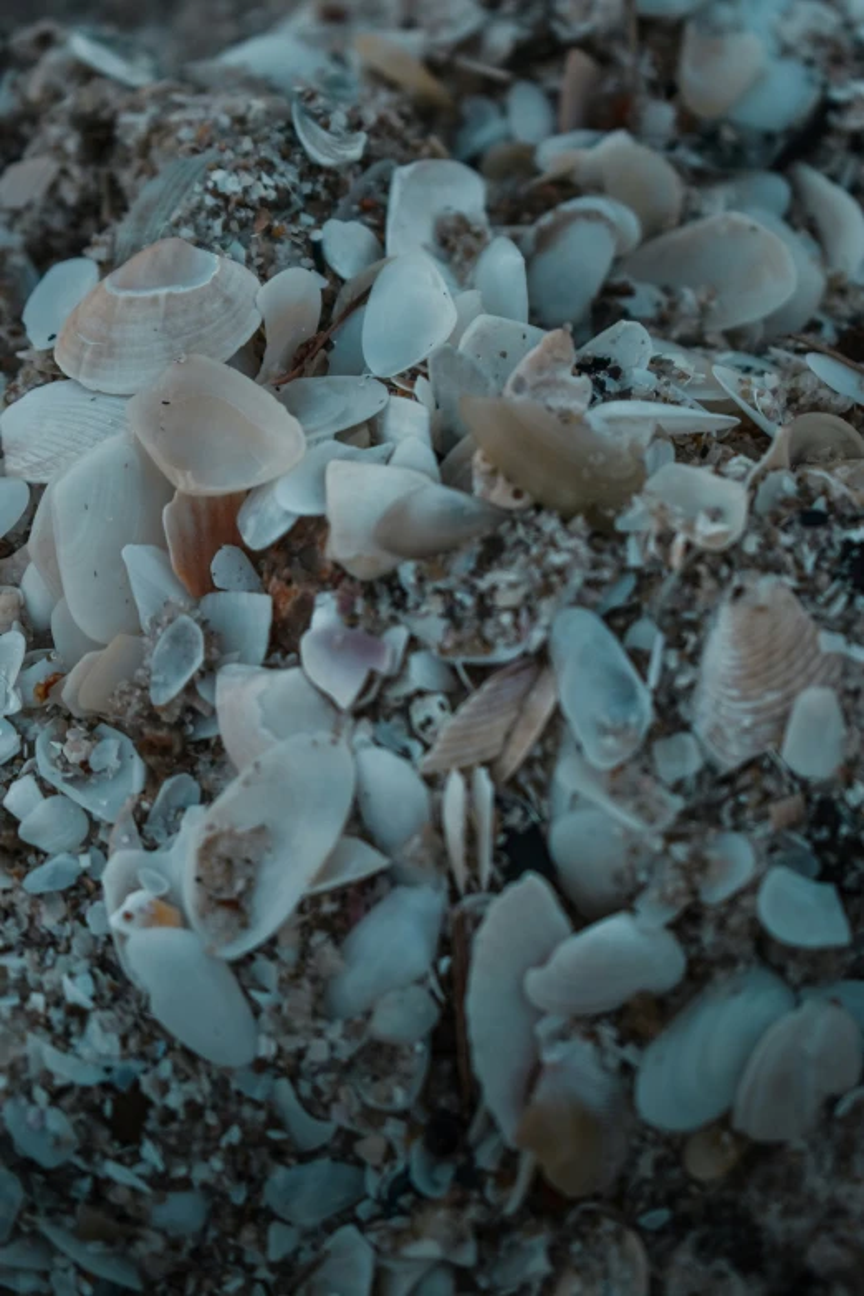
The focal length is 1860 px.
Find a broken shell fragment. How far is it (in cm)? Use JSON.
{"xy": [267, 841], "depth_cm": 18.1}
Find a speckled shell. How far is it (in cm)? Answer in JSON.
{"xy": [755, 671], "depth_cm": 17.8}
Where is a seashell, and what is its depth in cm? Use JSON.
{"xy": [505, 998], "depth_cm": 17.6}
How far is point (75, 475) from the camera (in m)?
0.195
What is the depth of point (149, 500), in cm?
19.8
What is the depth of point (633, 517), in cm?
18.5
